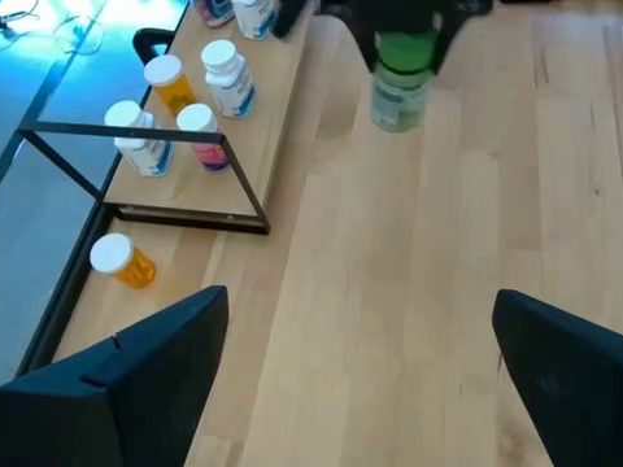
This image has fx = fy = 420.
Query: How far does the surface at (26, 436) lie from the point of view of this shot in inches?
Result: 1.8 in
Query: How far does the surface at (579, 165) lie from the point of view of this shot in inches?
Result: 19.6 in
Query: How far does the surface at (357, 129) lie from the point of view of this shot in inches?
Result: 22.2 in
